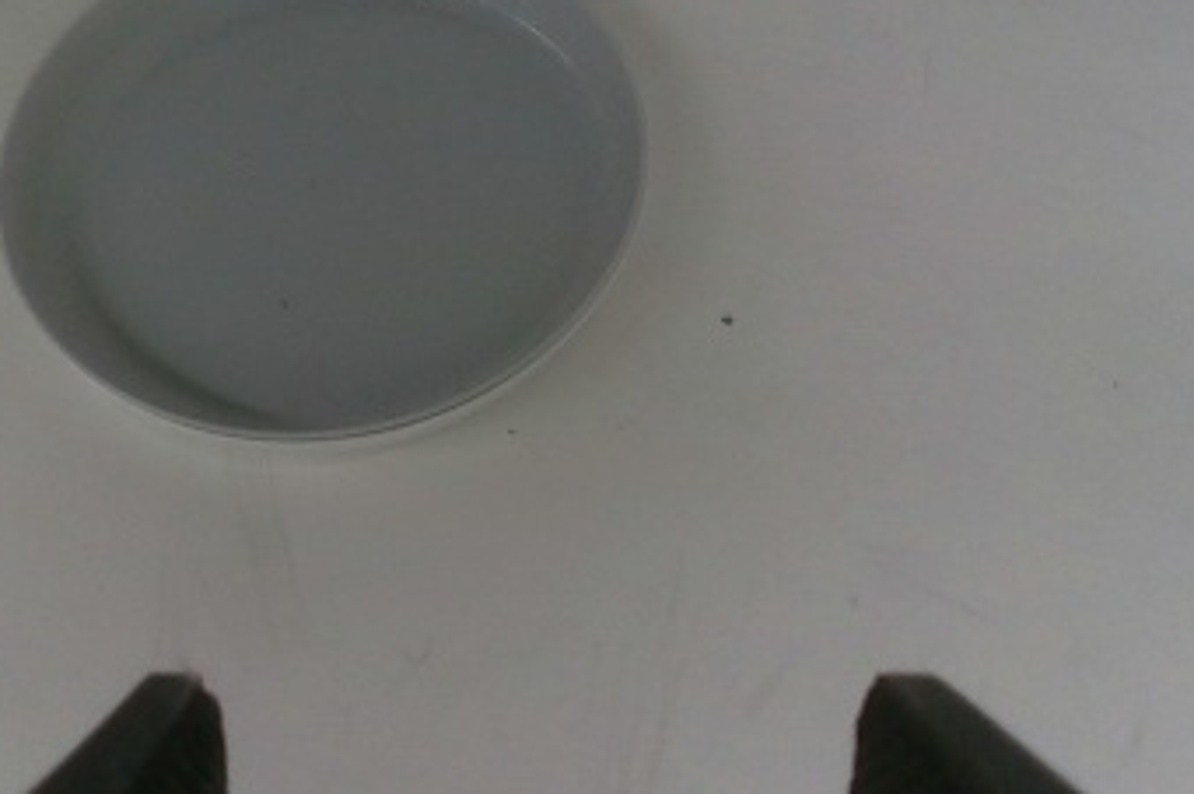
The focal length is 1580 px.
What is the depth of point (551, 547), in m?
0.40
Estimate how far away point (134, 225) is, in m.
0.46
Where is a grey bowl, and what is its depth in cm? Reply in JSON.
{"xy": [323, 169], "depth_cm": 46.7}
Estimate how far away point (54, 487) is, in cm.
42.8
